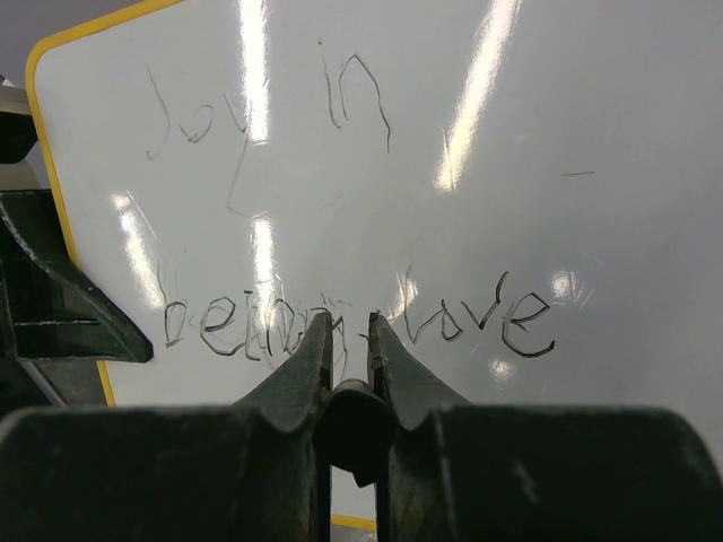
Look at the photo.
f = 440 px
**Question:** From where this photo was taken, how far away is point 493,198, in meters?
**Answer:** Roughly 0.177 m

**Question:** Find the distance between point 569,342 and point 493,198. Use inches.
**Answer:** Roughly 2.6 in

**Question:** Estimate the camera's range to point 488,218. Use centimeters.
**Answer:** Roughly 17.9 cm

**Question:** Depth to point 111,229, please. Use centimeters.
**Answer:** Roughly 25.0 cm

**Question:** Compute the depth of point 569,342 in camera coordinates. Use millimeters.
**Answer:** Roughly 177 mm

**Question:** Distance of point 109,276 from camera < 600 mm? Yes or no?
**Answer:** Yes

